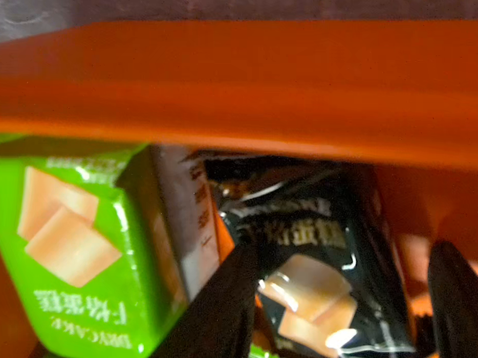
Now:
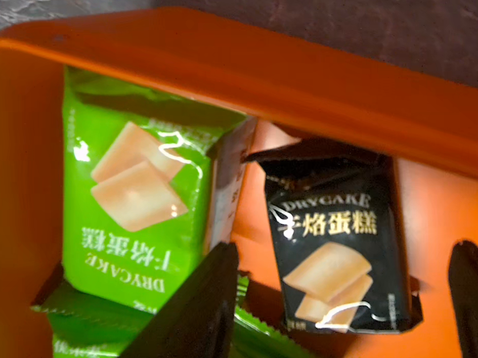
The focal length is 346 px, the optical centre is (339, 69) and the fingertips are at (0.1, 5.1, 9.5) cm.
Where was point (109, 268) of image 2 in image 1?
[75, 330]
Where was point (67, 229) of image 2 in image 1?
[21, 295]
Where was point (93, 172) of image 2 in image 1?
[19, 229]
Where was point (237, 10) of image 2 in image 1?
[152, 9]
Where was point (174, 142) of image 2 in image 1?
[80, 179]
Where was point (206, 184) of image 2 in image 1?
[135, 218]
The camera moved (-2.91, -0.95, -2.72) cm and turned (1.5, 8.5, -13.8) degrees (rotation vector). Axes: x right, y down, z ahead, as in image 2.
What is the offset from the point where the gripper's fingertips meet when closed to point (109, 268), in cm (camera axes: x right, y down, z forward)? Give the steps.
In image 1: (75, 330)
Lens distortion: small
Corrected for the turn = (75, 330) rotated by (-1.5, -8.5, 13.8) degrees = (-94, 297)
Parallax in x = -94 − 109 = -203 px
Pixels from centre = -94 − 339 = -433 px
Depth = (focal length × move right − pixels from centre × move ahead) ÷ parallax = (346 × (-2.91) − (-433) × (-2.72)) ÷ (-203) = (-1006.86 − 1177.76) ÷ (-203) = -2184.62 ÷ (-203) = 10.8 cm
Right of the camera ≈ -7.2 cm
Down from the camera ≈ 5.8 cm
From the fingertips = (right, down, depth) − fingertips = (-7.2, 5.8, 10.8) − (0.1, 5.1, 9.5) = (-7.3, 0.7, 1.3) cm
Would the fingertips close on that exact spot? no
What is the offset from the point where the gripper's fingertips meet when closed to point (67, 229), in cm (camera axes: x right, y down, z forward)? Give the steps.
In image 1: (21, 295)
Lens distortion: small
Corrected for the turn = (21, 295) rotated by (-1.5, -8.5, 13.8) degrees = (-156, 245)
Parallax in x = -156 − 67 = -223 px
Pixels from centre = -156 − 339 = -495 px
Depth = (focal length × move right − pixels from centre × move ahead) ÷ parallax = (346 × (-2.91) − (-495) × (-2.72)) ÷ (-223) = (-1006.86 − 1346.4) ÷ (-223) = -2353.26 ÷ (-223) = 10.6 cm
Right of the camera ≈ -8.4 cm
Down from the camera ≈ 4.6 cm
From the fingertips = (right, down, depth) − fingertips = (-8.4, 4.6, 10.6) − (0.1, 5.1, 9.5) = (-8.5, -0.5, 1.1) cm
Would the fingertips close on that exact spot? no
